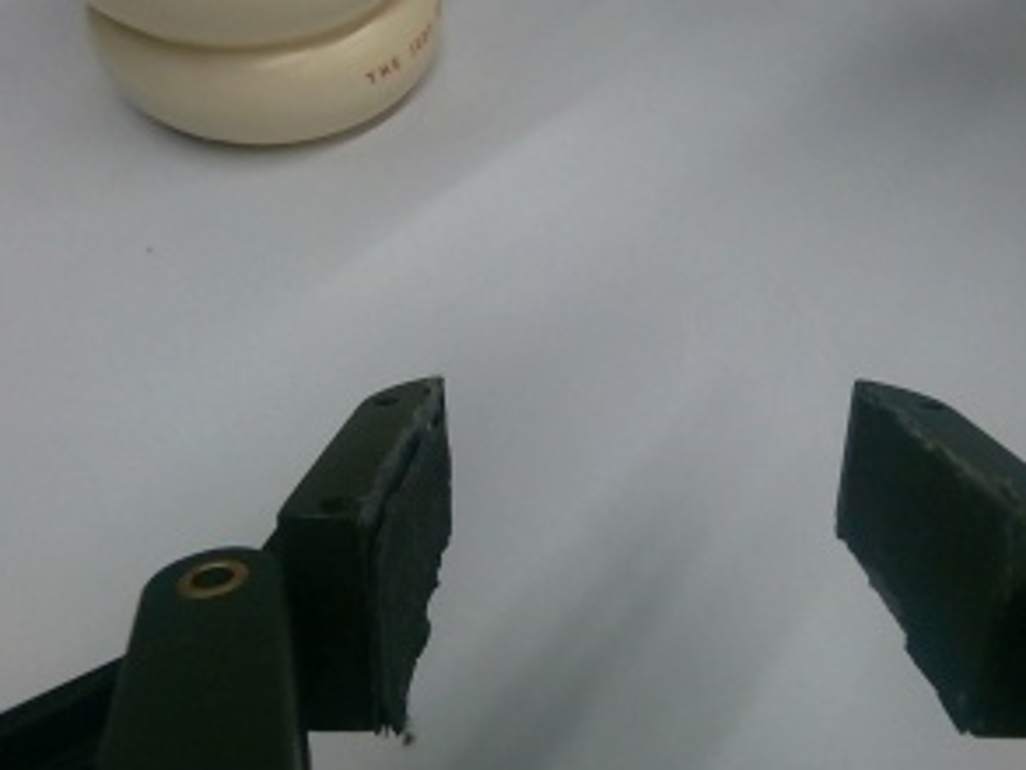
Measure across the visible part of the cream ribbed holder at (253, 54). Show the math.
True size ≈ 9.1 cm
Edges: (99, 56), (432, 56)
Apparent size = 432 - 99 = 333 px
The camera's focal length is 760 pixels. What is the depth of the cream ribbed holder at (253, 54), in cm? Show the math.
Depth = focal length * true size / apparent size = 760 * 9.1 / 333 = 20.8 cm
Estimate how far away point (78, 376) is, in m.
0.186
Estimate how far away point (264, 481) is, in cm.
17.6
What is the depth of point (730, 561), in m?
0.174
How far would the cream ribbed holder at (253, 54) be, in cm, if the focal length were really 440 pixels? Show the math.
Depth = focal length * true size / apparent size = 440 * 9.1 / 333 = 12.0 cm
